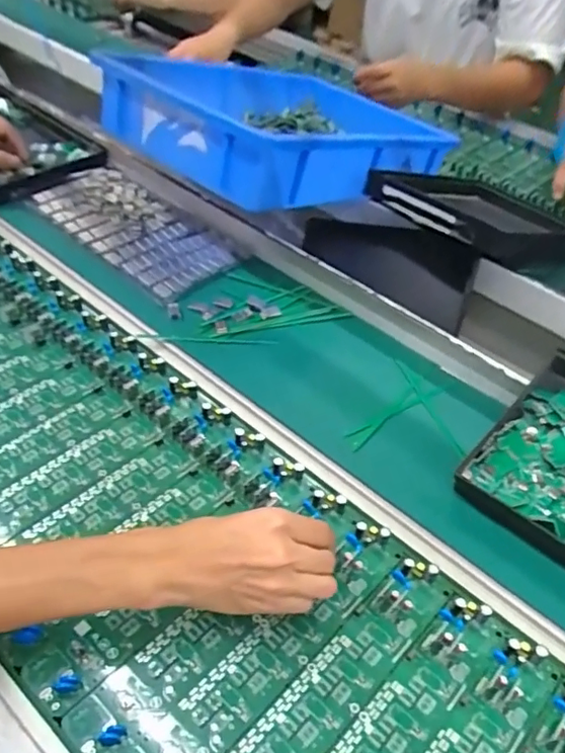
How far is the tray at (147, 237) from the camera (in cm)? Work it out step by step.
Edge pixels: (32, 197), (237, 261)
True size ≈ 27.4 cm
Apparent size = √((237 − 32)² + (261 − 197)²) = 215 px
Focal length ≈ 570 px
Distance from the camera = focal length × true size / apparent size = 570 × 27.4 / 215 = 72.6 cm
